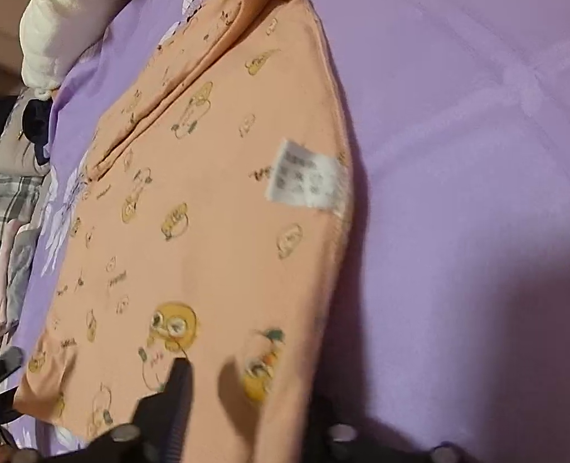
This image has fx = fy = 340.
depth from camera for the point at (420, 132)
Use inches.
roughly 4.1 in
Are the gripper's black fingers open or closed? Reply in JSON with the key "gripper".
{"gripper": "open"}
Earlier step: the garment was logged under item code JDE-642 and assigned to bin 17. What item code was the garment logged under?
The garment was logged under item code JDE-642.
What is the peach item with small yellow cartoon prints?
a piece of clothing
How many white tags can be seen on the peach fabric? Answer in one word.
One
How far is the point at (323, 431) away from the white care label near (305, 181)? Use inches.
roughly 3.2 in
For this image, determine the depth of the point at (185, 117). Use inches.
roughly 9.2 in
